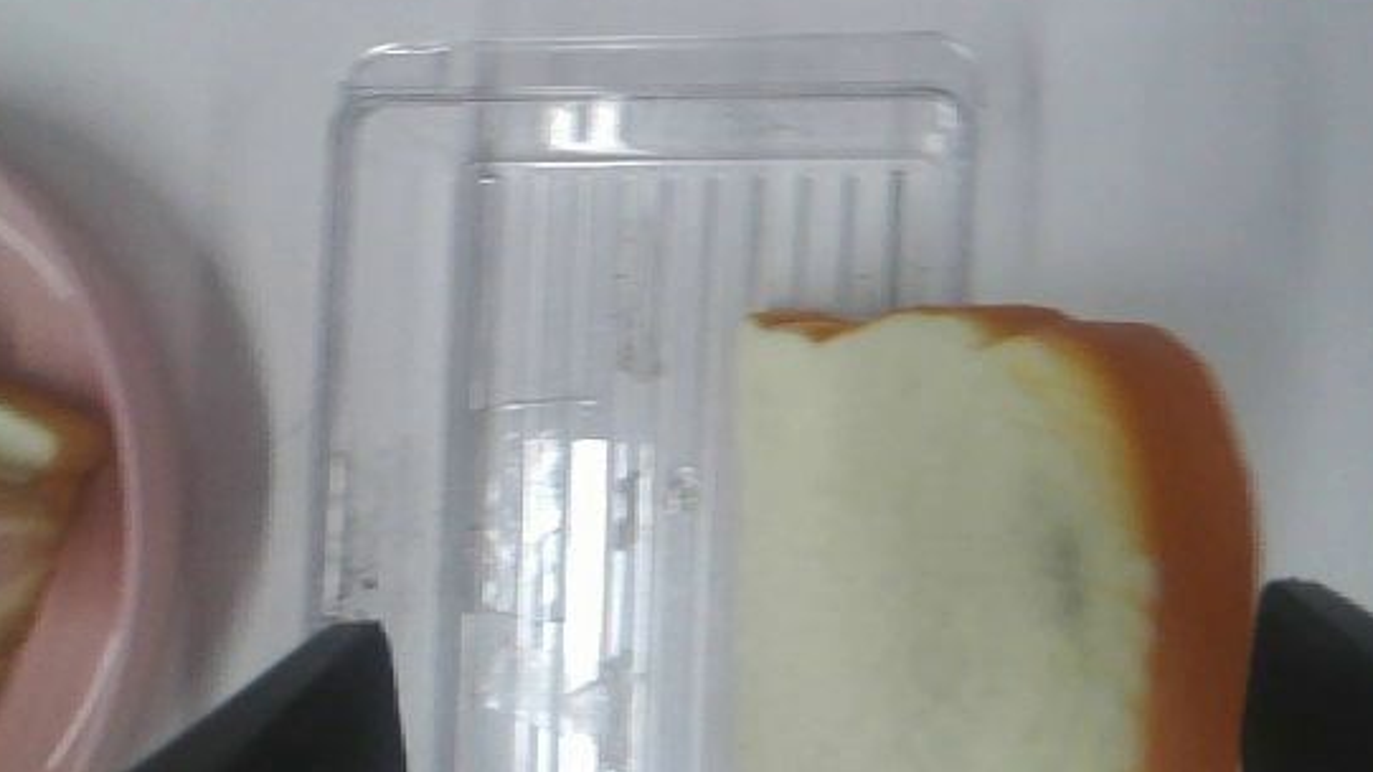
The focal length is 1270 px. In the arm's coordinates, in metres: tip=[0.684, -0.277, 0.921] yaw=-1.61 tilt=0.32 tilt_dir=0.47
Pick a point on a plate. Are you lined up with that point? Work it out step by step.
Plate: pixel (64, 331)
Going straight down, the gripper lands at: (883, 488)
Error right in the image ≈ -0.202 m
Error up in the image ≈ 0.021 m
Image right, in the arm's axes = (cos(yaw), sin(yaw)) = (cos(-1.61), sin(-1.61)) = (-0.039, -0.999)
Image up, in the arm's axes = (-sin(yaw), cos(yaw)) = (0.999, -0.039)
Move = error right × image right + error up × image up = -0.202 × (-0.039, -0.999) + 0.021 × (0.999, -0.039) = (0.029, 0.201) m
Goal = tip + move = (0.684, -0.277) + (0.029, 0.201) = (0.713, -0.076) m
Distance to move = √(0.029² + 0.201²) = 0.203 m
Lined up (within 0.02 m)? 0.203 ≥ 0.02, so no
